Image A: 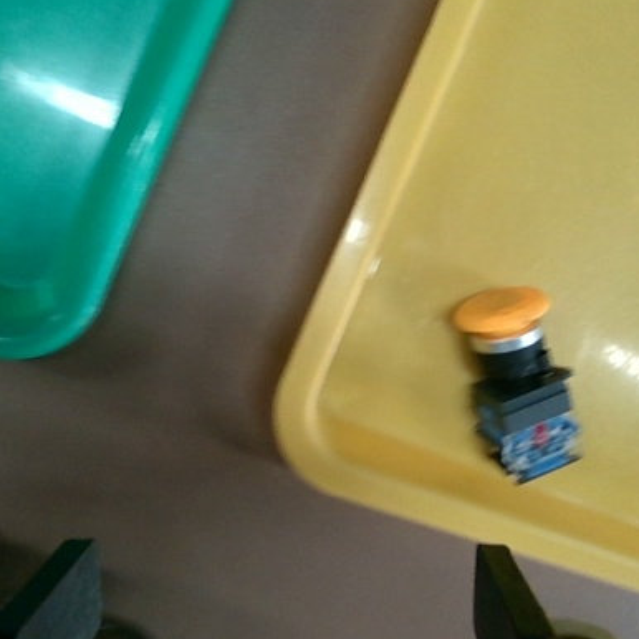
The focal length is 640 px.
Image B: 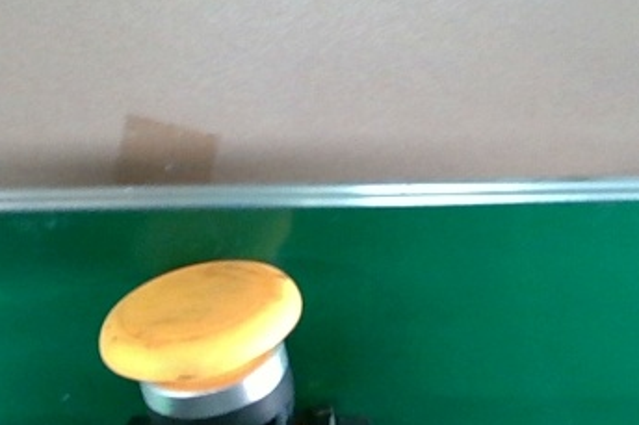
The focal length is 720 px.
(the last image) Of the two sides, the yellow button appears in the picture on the left.
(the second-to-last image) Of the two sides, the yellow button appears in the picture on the right.
